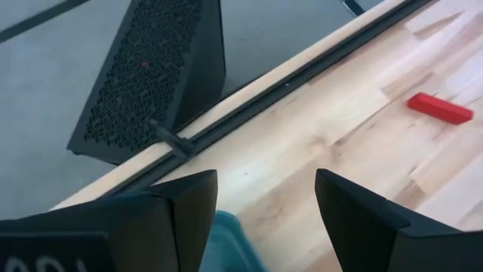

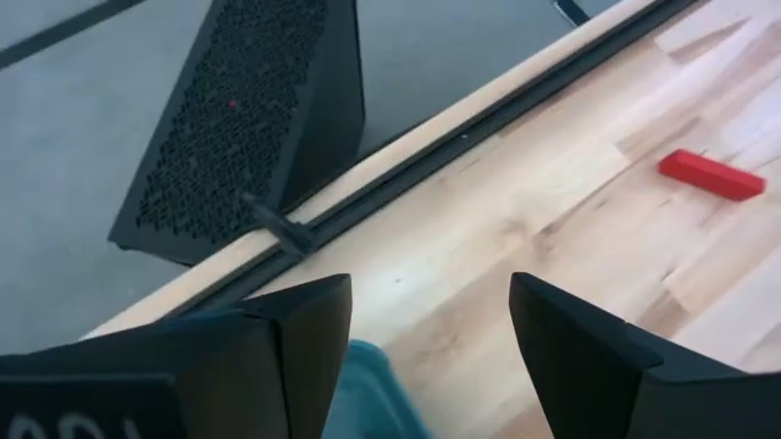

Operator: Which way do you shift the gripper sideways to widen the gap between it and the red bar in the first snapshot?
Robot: Left
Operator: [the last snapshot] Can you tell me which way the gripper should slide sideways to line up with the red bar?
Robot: Right
